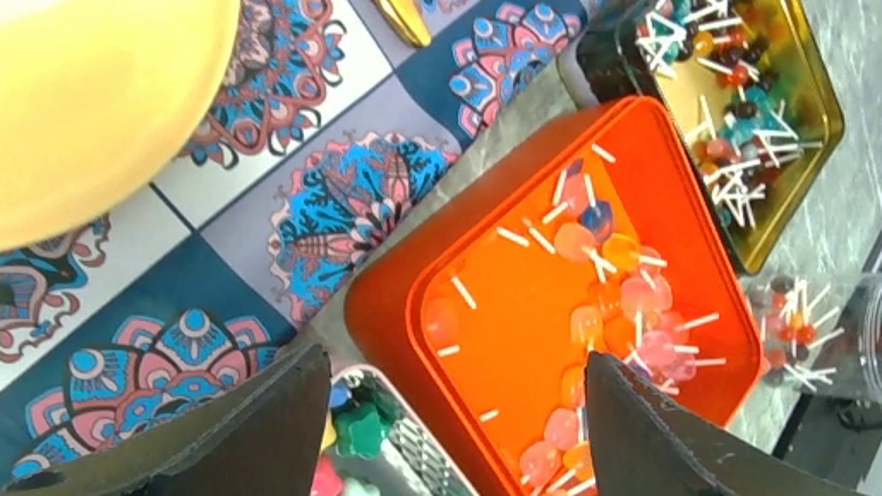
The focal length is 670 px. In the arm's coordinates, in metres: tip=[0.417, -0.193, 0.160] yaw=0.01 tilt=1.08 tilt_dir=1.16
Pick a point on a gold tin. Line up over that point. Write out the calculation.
Gold tin: pixel (613, 66)
Spot straight below the gripper: (251, 345)
Offset right in the image: about 0.172 m
Offset up in the image: about 0.144 m
Image right, in the arm's axes = (cos(yaw), sin(yaw)) = (cos(0.01), sin(0.01)) = (1.000, 0.010)
Image up, in the arm's axes = (-sin(yaw), cos(yaw)) = (-0.010, 1.000)
Move = offset right * image right + offset up * image up = 0.172 * (1.000, 0.010) + 0.144 * (-0.010, 1.000) = (0.171, 0.146) m
New position = tip + move = (0.417, -0.193) + (0.171, 0.146) = (0.588, -0.047) m
Length of the move = sqrt(0.171^2 + 0.146^2) = 0.225 m
Lined up before the move (within 0.02 m)? 0.225 >= 0.02, so no
